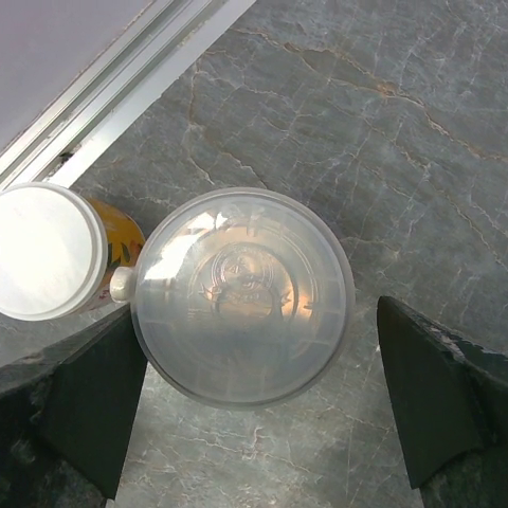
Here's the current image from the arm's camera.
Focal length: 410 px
Q1. Checking: how far is the translucent white lid near x=243, y=301 from the white-lidded colourful can near x=46, y=248?
A1. 12.1 centimeters

